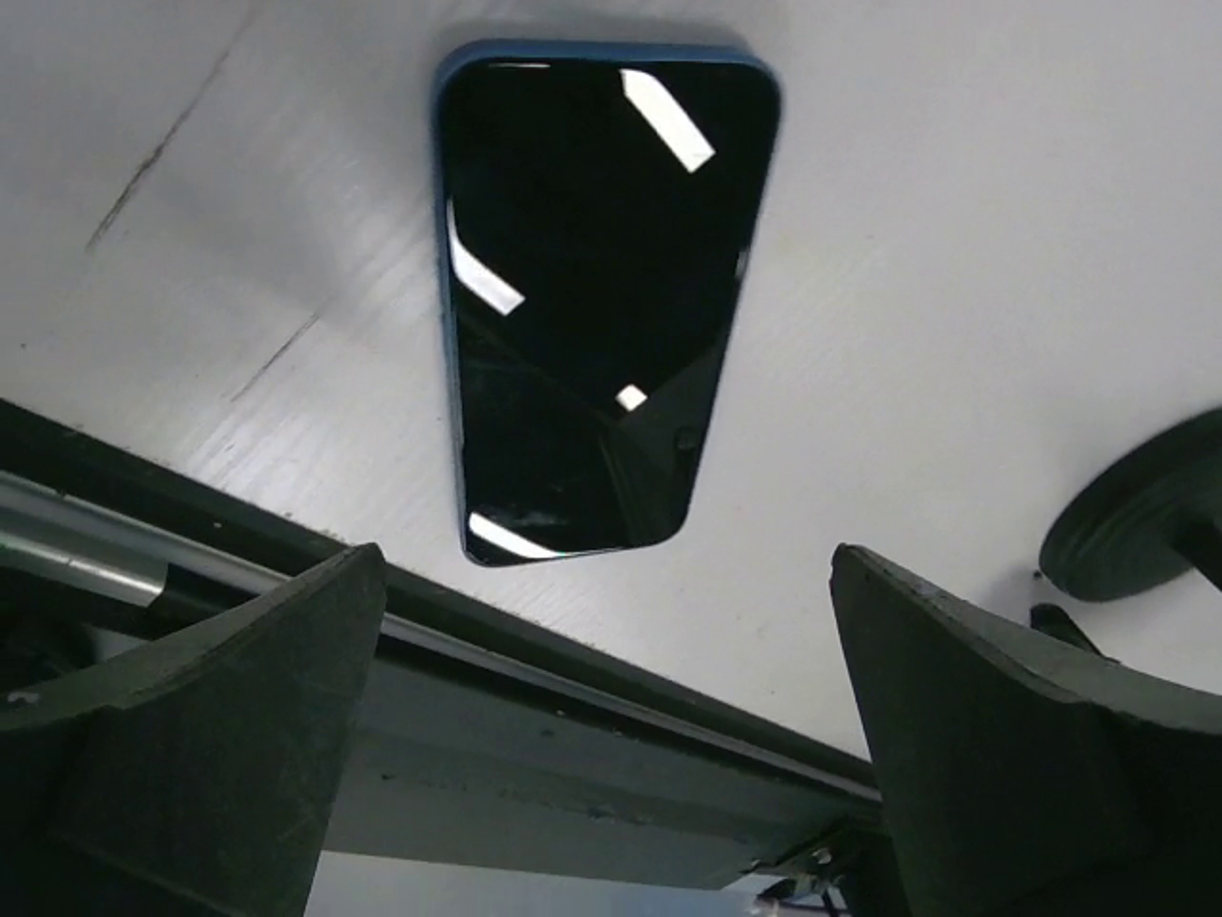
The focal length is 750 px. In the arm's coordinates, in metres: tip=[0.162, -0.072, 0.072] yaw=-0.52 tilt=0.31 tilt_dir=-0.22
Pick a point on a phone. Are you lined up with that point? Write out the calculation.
Phone: at (602, 297)
Spot straight below the gripper: (541, 380)
Offset right in the image ≈ 0.016 m
Offset up in the image ≈ 0.021 m
Image right, in the arm's axes = (cos(yaw), sin(yaw)) = (cos(-0.52), sin(-0.52)) = (0.868, -0.497)
Image up, in the arm's axes = (-sin(yaw), cos(yaw)) = (0.497, 0.868)
Move = offset right · image right + offset up · image up = 0.016 · (0.868, -0.497) + 0.021 · (0.497, 0.868) = (0.024, 0.010) m
Goal = tip + move = (0.162, -0.072) + (0.024, 0.010) = (0.186, -0.062) m
Length of the move = √(0.024² + 0.010²) = 0.026 m
Lined up (within 0.02 m)? 0.026 ≥ 0.02, so no
